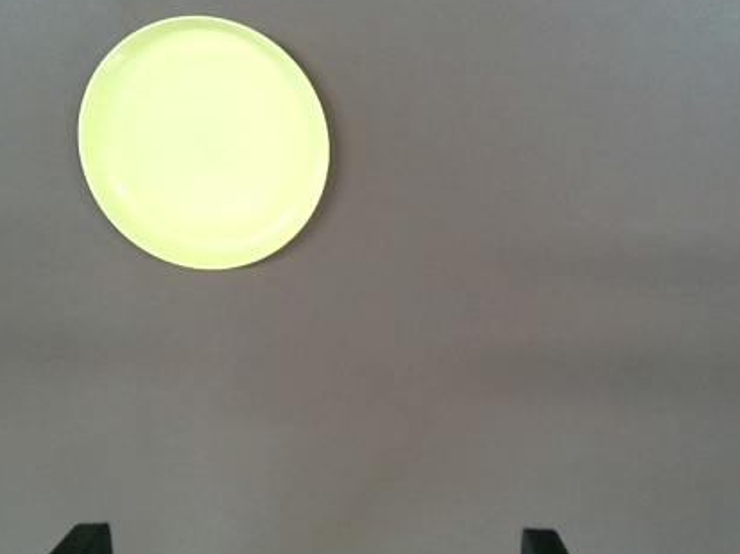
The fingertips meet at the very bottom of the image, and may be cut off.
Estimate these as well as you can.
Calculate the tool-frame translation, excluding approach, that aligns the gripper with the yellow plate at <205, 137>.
The gripper should go 11.0 cm left and 13.5 cm up.
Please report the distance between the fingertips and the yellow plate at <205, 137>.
I'd put it at 41.8 cm.
